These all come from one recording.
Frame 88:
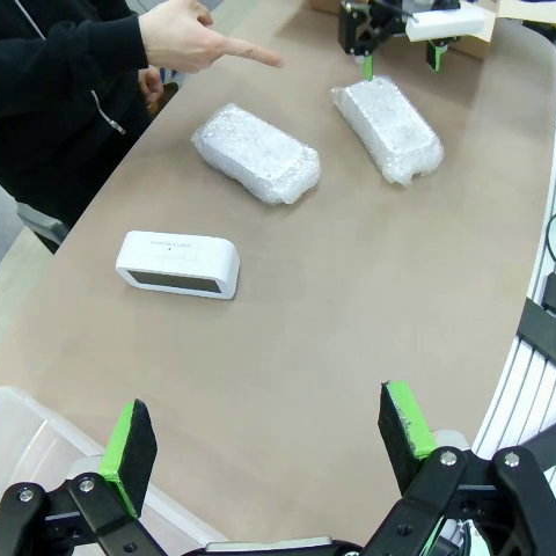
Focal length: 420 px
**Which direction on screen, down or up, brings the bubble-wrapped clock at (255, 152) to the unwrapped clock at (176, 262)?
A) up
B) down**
B) down

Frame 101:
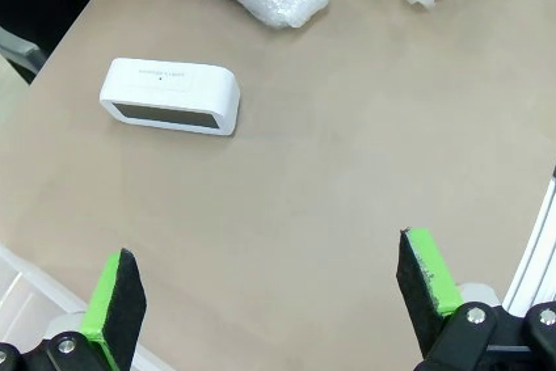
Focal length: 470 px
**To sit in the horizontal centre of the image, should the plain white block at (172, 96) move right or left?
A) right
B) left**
A) right

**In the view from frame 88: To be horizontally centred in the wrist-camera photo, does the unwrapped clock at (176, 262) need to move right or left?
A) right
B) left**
A) right

